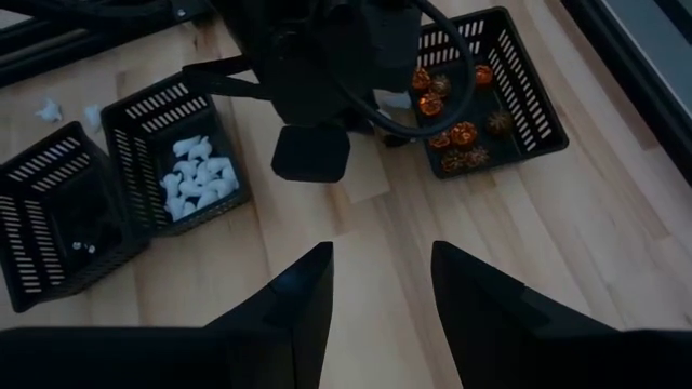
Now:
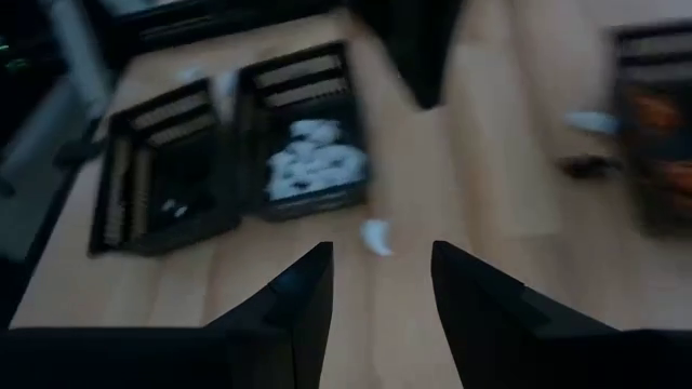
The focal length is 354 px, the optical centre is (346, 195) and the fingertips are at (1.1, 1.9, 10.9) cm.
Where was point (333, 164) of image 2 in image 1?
[215, 175]
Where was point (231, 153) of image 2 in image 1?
[119, 184]
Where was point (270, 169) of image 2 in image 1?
[164, 191]
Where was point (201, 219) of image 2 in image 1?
[115, 251]
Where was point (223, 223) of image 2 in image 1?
[136, 248]
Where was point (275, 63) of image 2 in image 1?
[142, 95]
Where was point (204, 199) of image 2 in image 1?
[110, 232]
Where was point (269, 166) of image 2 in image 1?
[163, 189]
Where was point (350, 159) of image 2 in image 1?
[228, 168]
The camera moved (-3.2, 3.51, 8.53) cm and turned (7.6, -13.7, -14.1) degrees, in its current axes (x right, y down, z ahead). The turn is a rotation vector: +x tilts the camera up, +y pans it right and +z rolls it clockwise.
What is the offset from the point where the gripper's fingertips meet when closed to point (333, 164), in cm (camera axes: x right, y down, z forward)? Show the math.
Match in image 1: (215, 175)
Lens distortion: small
Without the rotation = (215, 175) rotated by (-7.6, 13.7, 14.1) degrees = (307, 202)
Parallax in y = 202 − 164 = 38 px
Pixels from centre = 202 − 195 = 7 px
Depth = (focal length × move down − pixels from centre × move ahead) ÷ parallax = (354 × 3.51 − 7 × 8.53) ÷ 38 = (1242.54 − 59.71) ÷ 38 = 1182.83 ÷ 38 = 31.1 cm
Right of the camera = (x − centre x) × depth ÷ focal length = (333 − 346) × 31.1 ÷ 354 = -1.1 cm
Down from the camera = (y − centre y) × depth ÷ focal length = (164 − 195) × 31.1 ÷ 354 = -2.7 cm
From the fingertips = (right, down, depth) − fingertips = (-1.1, -2.7, 31.1) − (1.1, 1.9, 10.9) = (-2.2, -4.6, 20.2) cm
Between the fingers? no
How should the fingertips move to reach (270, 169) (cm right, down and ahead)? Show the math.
Match in image 1: (164, 191)
Lens distortion: small
Without the rotation = (164, 191) rotated by (-7.6, 13.7, 14.1) degrees = (261, 205)
Parallax in y = 205 − 169 = 36 px
Pixels from centre = 205 − 195 = 10 px
Depth = (focal length × move down − pixels from centre × move ahead) ÷ parallax = (354 × 3.51 − 10 × 8.53) ÷ 36 = (1242.54 − 85.3) ÷ 36 = 1157.24 ÷ 36 = 32.1 cm
Right of the camera = (x − centre x) × depth ÷ focal length = (270 − 346) × 32.1 ÷ 354 = -6.9 cm
Down from the camera = (y − centre y) × depth ÷ focal length = (169 − 195) × 32.1 ÷ 354 = -2.4 cm
From the fingertips = (right, down, depth) − fingertips = (-6.9, -2.4, 32.1) − (1.1, 1.9, 10.9) = (-8.0, -4.3, 21.2) cm
Between the fingers? no
